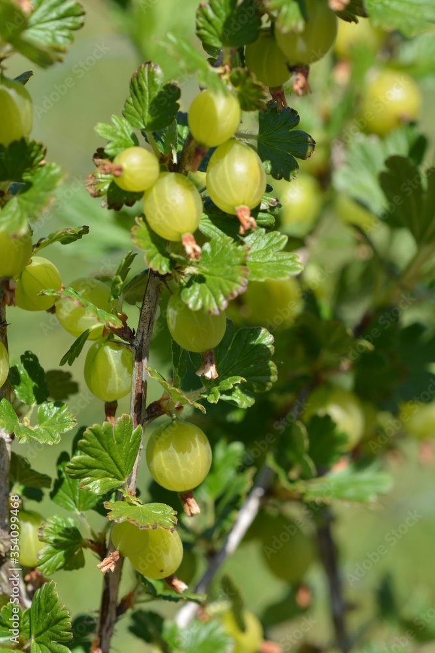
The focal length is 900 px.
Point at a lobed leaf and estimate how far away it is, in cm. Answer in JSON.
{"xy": [216, 276], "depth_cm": 20.9}
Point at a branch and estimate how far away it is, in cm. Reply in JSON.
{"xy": [229, 542], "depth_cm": 30.2}
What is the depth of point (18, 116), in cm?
20.3
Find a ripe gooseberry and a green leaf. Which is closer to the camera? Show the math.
Ripe gooseberry: pixel (235, 177), depth ≈ 21.0 cm
Green leaf: pixel (347, 486), depth ≈ 30.5 cm
Depths: 21.0 < 30.5
Closer: ripe gooseberry
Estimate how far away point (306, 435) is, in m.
0.302
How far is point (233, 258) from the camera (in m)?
0.209
